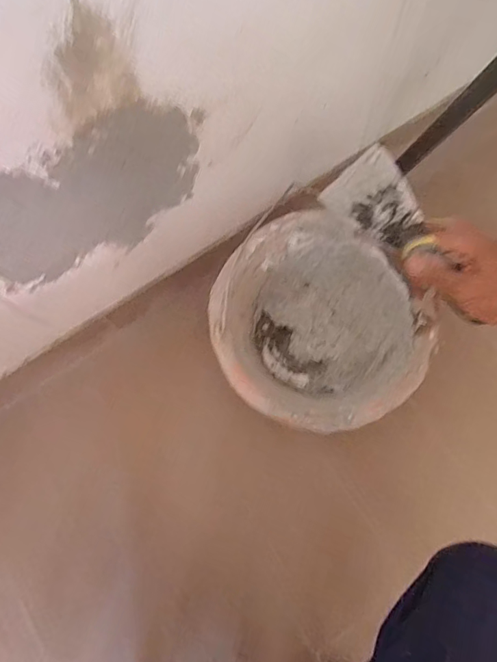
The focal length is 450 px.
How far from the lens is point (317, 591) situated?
0.598 m

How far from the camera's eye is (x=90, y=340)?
66.5 centimetres

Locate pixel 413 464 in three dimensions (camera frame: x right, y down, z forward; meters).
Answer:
(0.231, 0.187, 0.631)

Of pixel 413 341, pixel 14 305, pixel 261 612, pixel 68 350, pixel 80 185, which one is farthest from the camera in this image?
pixel 68 350

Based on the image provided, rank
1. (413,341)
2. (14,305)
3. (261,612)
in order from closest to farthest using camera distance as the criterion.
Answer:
(14,305) → (413,341) → (261,612)

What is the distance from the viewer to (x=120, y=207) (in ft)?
1.411

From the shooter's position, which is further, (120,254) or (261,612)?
(261,612)

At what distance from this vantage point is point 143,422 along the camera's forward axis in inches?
25.94

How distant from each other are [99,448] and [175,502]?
136 mm

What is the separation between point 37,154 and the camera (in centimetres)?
33.0

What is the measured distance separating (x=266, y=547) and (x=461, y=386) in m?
0.349

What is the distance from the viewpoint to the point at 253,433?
64.5cm

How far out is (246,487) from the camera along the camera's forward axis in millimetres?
635

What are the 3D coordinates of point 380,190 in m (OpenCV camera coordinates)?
(0.118, -0.125, 0.401)

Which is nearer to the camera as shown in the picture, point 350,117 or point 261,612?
point 350,117

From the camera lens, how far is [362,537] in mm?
611

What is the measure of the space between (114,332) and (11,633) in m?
0.411

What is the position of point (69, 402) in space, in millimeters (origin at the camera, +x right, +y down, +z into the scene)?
(-263, 105, 663)

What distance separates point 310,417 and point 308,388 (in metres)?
0.156

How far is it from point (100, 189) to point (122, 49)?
124 mm

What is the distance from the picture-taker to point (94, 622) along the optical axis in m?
0.589

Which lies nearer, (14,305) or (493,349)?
(14,305)

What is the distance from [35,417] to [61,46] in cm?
52.9
